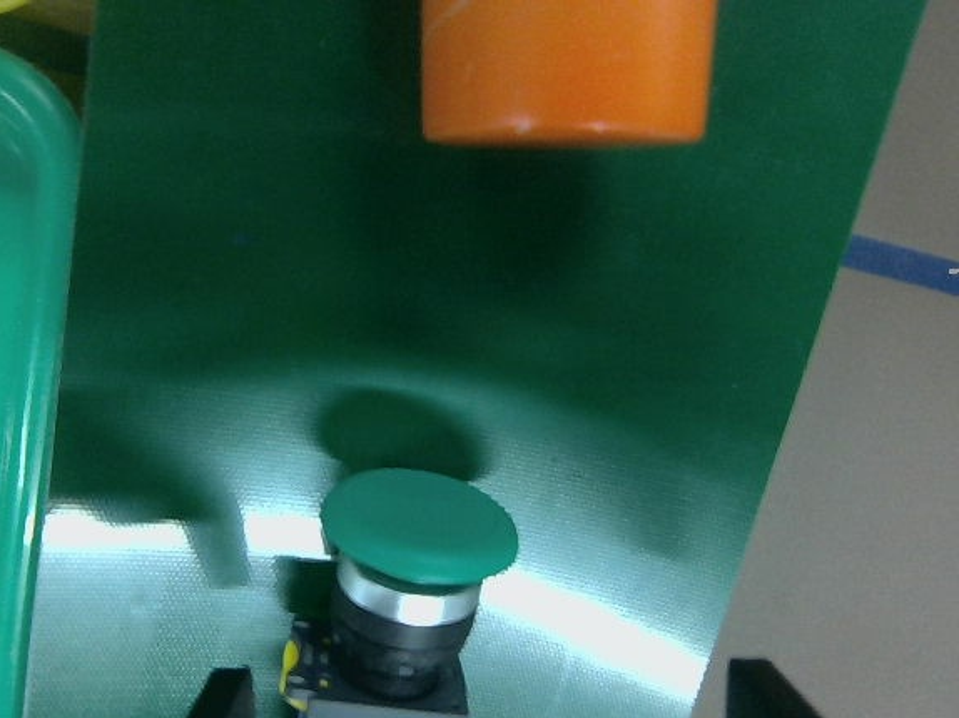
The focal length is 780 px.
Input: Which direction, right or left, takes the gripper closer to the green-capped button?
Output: Left.
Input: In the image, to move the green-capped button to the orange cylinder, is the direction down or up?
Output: Up.
